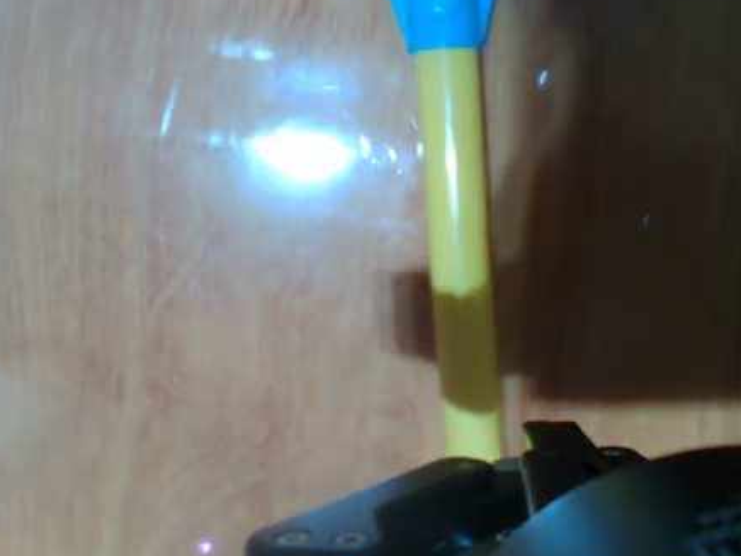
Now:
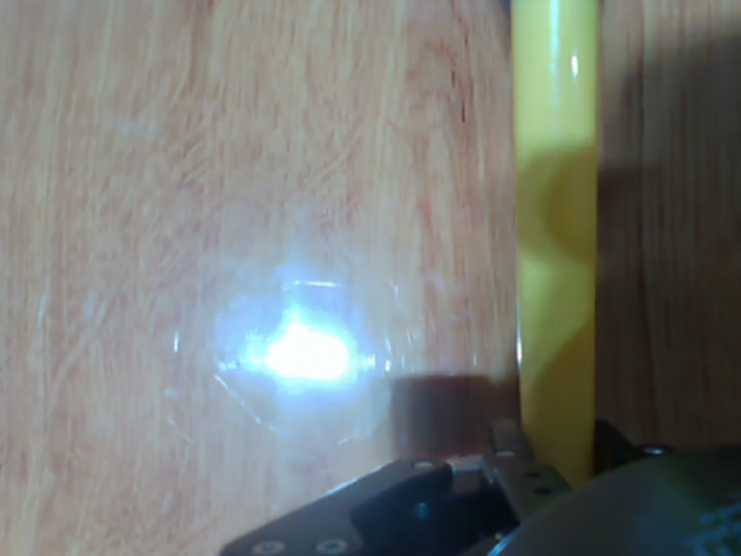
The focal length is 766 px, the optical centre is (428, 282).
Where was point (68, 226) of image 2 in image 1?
[167, 155]
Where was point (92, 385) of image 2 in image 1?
[190, 318]
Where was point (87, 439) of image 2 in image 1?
[184, 369]
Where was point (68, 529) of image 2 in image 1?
[165, 449]
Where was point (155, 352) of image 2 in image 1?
[254, 292]
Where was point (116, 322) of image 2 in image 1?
[215, 258]
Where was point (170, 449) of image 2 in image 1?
[266, 385]
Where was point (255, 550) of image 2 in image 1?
on the gripper
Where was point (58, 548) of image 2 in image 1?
[155, 464]
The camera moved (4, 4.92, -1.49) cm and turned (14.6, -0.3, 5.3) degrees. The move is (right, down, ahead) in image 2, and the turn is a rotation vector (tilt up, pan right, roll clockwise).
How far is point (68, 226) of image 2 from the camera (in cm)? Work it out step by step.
Same point in image 1: (167, 155)
Lens distortion: small
Corrected for the turn = (167, 155) rotated by (-14.6, 0.3, -5.3) degrees = (171, 376)
Disparity in y = 376 - 226 = 150 px
Pixels from centre = 376 - 282 = 94 px
Depth = (focal length * move down - pixels from centre * move ahead) / disparity = (766 * 4.92 - 94 * (-1.49)) / 150 = (3768.72 - (-140.06)) / 150 = 3908.78 / 150 = 26.1 cm
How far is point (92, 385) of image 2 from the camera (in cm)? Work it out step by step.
Same point in image 1: (190, 318)
Lens distortion: small
Corrected for the turn = (190, 318) rotated by (-14.6, 0.3, -5.3) degrees = (197, 543)
Disparity in y = 543 - 385 = 158 px
Pixels from centre = 543 - 282 = 261 px
Depth = (focal length * move down - pixels from centre * move ahead) / disparity = (766 * 4.92 - 261 * (-1.49)) / 158 = (3768.72 - (-388.89)) / 158 = 4157.61 / 158 = 26.3 cm
